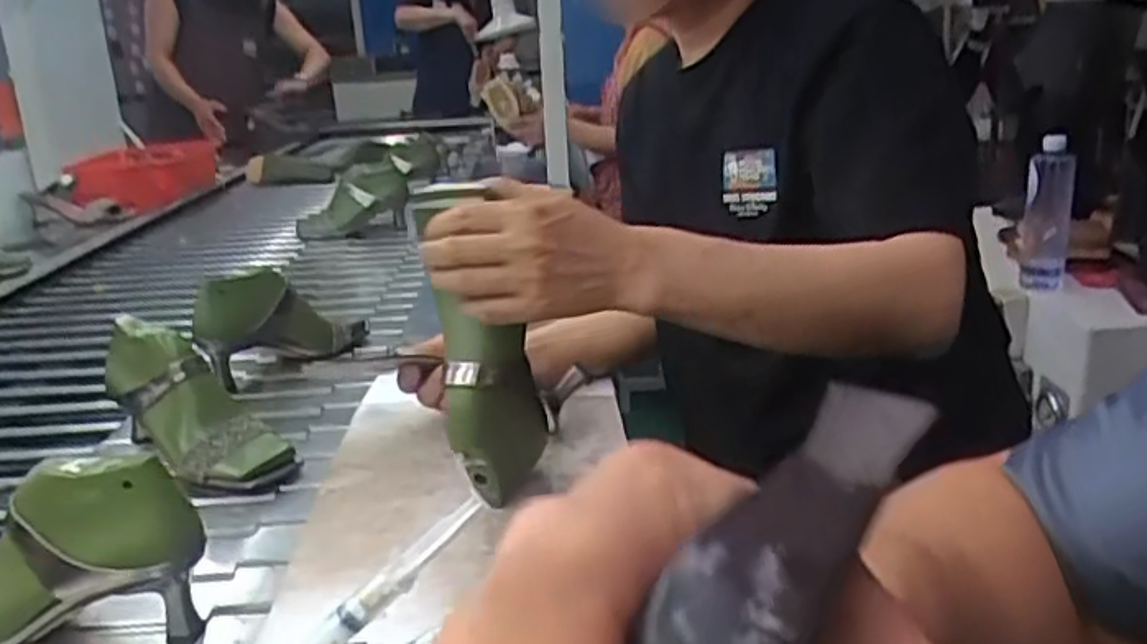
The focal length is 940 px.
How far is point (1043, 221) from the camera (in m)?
1.42
